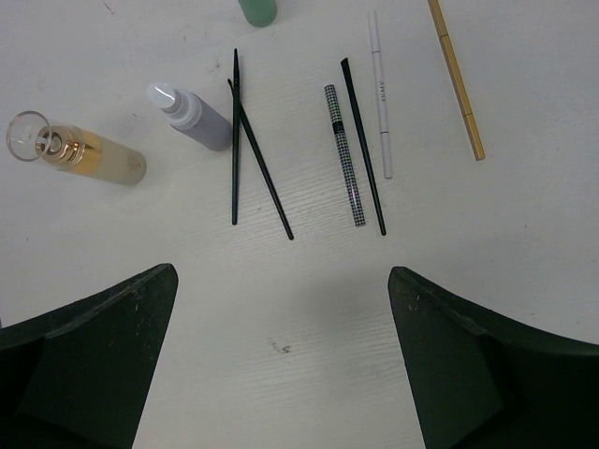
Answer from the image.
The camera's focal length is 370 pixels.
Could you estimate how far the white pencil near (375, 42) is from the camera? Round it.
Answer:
32 cm
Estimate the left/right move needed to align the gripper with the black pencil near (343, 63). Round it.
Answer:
5 cm to the right
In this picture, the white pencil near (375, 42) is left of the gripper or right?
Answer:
right
